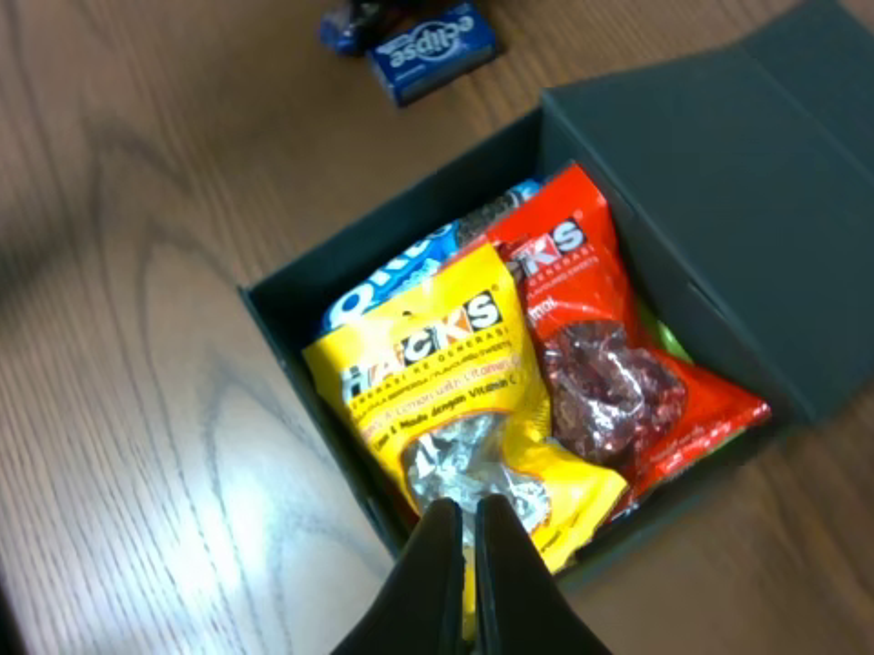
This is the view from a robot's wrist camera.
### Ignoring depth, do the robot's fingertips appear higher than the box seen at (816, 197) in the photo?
no

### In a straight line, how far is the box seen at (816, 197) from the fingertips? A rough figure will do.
0.33 m

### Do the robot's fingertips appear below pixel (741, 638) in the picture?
no

